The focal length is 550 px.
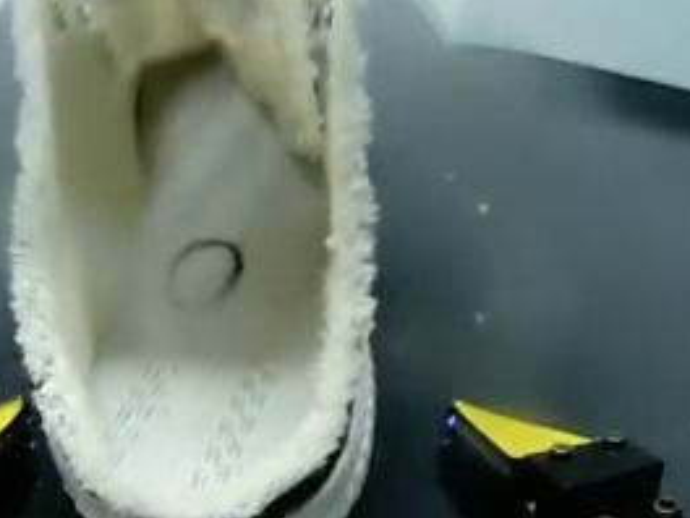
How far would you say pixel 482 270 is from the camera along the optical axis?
19.7 centimetres

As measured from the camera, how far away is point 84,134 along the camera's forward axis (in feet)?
0.435

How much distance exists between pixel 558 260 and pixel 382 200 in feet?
0.245

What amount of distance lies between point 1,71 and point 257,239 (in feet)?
0.755

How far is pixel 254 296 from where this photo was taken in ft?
0.519

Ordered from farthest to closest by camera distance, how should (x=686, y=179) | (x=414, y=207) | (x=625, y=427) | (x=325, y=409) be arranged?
(x=686, y=179)
(x=414, y=207)
(x=625, y=427)
(x=325, y=409)

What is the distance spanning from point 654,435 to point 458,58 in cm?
26.2

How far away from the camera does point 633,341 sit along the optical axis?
0.181 m

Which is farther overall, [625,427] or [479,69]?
[479,69]

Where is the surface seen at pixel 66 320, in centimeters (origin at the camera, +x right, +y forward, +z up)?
(-5.9, 10.7, -1.4)

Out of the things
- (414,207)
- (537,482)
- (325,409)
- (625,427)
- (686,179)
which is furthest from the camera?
(686,179)

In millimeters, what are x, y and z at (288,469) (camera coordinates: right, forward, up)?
(-8, 89, -36)

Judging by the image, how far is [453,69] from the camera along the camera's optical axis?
32.5cm

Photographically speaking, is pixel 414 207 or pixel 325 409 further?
pixel 414 207

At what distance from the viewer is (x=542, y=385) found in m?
0.164

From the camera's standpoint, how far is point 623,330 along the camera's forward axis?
0.604 ft

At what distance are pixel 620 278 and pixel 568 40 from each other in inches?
8.84

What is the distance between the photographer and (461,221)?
0.711 ft

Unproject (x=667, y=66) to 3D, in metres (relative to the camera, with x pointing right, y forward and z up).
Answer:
(0.261, 0.364, 0.141)

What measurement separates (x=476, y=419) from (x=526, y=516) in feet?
0.085

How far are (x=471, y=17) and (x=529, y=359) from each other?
10.16 inches

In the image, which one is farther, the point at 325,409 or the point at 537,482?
the point at 325,409

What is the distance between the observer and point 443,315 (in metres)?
0.181
